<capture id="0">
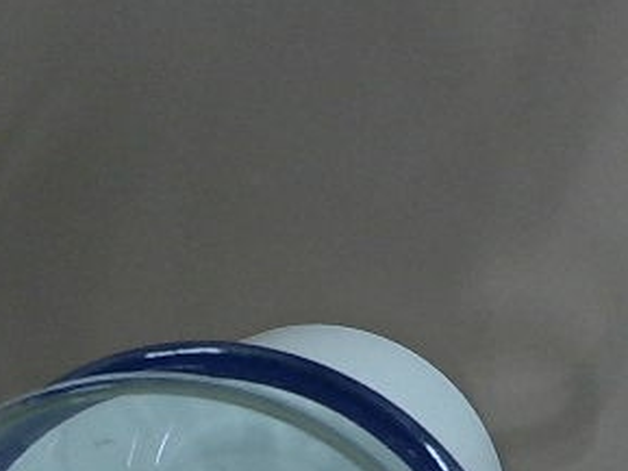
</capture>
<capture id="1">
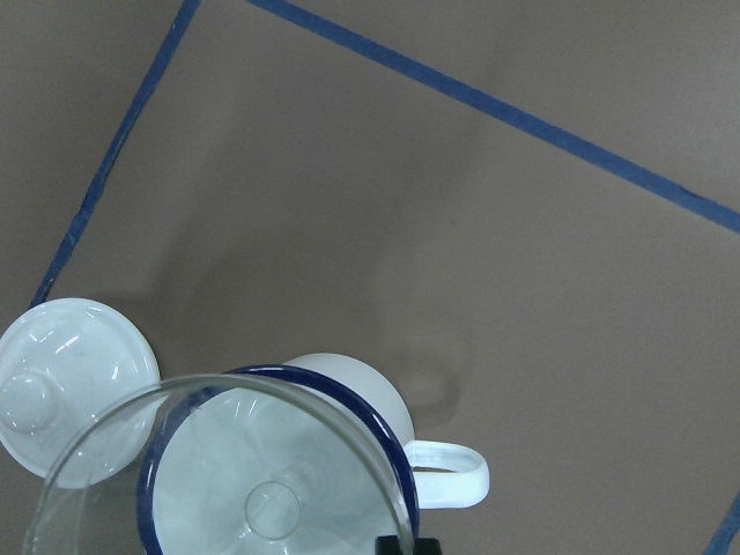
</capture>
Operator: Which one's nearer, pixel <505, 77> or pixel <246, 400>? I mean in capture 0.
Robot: Pixel <246, 400>.
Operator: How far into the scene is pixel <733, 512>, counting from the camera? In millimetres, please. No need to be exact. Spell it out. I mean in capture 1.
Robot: Two hundred seventy-seven millimetres.
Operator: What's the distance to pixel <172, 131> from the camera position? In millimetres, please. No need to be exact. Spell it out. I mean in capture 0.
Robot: Two hundred eighty-one millimetres.
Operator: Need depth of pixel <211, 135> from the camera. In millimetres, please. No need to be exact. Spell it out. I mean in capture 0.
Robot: Two hundred seventy-nine millimetres.
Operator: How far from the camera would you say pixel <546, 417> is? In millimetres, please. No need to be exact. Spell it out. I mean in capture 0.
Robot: Two hundred sixty-one millimetres.
